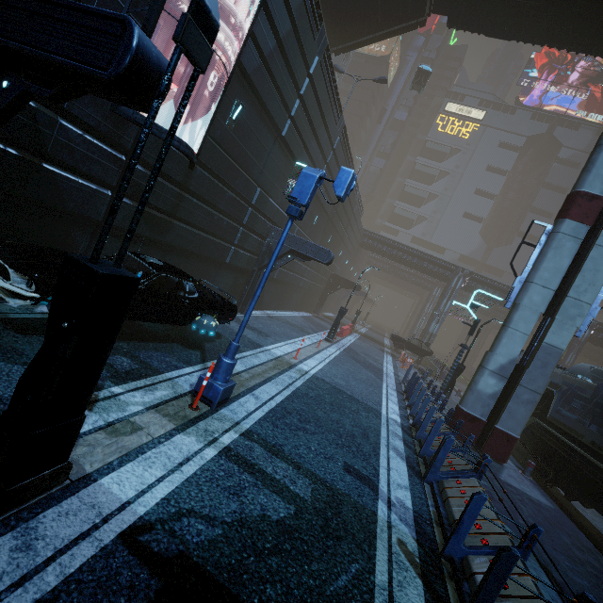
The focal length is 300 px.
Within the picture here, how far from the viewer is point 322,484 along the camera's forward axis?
541cm

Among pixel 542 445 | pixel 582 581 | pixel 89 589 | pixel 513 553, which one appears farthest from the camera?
pixel 542 445

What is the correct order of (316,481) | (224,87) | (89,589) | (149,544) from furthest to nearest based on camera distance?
(224,87) > (316,481) > (149,544) > (89,589)

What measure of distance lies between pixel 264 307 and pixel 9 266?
15885 millimetres

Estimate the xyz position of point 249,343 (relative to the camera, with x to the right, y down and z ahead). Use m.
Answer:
(-2.02, 1.62, 11.66)

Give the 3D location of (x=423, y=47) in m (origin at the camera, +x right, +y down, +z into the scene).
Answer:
(29.11, -60.58, 71.94)

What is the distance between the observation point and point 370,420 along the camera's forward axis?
9555 mm

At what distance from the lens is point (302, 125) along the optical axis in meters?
14.1

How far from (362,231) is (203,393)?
35272mm

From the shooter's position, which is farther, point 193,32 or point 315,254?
point 315,254

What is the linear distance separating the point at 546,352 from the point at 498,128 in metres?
83.6

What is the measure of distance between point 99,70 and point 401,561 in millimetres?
7548

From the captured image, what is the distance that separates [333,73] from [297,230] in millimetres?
8279

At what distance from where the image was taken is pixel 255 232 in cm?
1462

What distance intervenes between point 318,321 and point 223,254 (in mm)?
16521

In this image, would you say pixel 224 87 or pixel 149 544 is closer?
pixel 149 544

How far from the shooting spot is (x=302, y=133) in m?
14.4

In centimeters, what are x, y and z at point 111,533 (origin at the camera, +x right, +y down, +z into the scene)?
(-196, 239, 311)

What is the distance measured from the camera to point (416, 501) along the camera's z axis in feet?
20.5

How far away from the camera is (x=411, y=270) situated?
51.6 m

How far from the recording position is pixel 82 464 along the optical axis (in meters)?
3.68

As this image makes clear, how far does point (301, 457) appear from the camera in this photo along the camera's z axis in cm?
592

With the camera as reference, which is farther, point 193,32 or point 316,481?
point 316,481
